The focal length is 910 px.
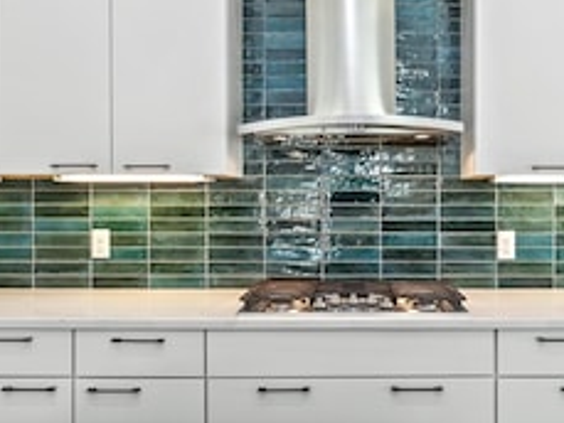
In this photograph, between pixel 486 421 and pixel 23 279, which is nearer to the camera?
pixel 486 421

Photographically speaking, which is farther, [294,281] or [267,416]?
[294,281]

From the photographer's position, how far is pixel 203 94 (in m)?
3.12

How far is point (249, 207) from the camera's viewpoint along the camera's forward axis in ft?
11.5

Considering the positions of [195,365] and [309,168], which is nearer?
[195,365]

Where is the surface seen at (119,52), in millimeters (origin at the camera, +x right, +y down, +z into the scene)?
(-550, -546, 3150)

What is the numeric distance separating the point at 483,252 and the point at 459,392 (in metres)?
0.80

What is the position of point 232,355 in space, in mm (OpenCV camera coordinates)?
(-146, 443, 2829)

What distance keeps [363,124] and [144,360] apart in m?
1.07

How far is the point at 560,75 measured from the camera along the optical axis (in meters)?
3.01

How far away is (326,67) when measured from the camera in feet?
10.4

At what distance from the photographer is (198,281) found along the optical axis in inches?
139

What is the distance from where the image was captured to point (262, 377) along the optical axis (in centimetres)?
282

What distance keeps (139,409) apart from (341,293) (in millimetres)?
809

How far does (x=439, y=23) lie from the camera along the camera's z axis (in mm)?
3451

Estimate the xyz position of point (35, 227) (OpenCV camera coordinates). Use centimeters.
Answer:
(-94, 6, 358)

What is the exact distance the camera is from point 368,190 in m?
3.48

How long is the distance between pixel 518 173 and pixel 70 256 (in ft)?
5.67

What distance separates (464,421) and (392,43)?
4.35ft

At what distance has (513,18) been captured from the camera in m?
3.02

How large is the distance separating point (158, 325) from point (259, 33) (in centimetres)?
127
